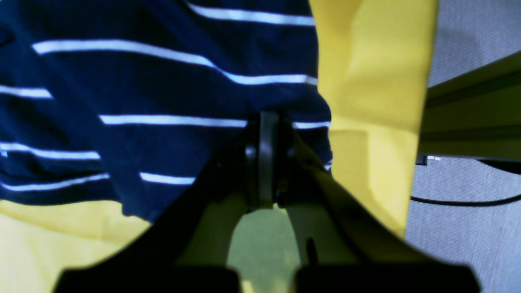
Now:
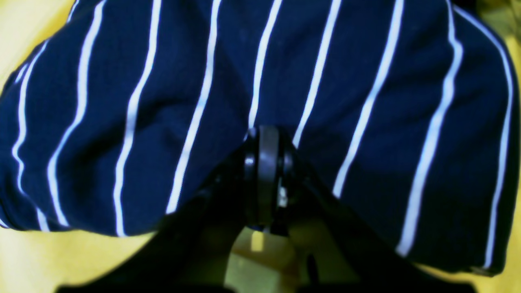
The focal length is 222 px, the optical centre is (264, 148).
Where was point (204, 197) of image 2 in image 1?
on the gripper
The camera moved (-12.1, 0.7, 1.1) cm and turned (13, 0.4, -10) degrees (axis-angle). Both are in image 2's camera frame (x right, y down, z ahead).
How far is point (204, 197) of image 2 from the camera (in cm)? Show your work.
Match in image 1: it moves with the camera, so can't triangulate
Estimated depth ~ 7.0 cm
